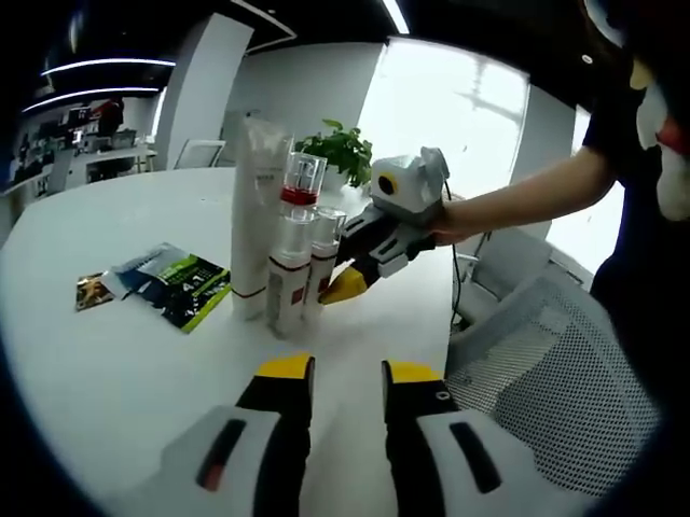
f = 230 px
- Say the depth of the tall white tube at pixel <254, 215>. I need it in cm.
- 17.0 cm
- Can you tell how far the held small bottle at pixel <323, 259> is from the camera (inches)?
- 8.1 in
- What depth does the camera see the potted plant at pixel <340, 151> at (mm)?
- 906 mm
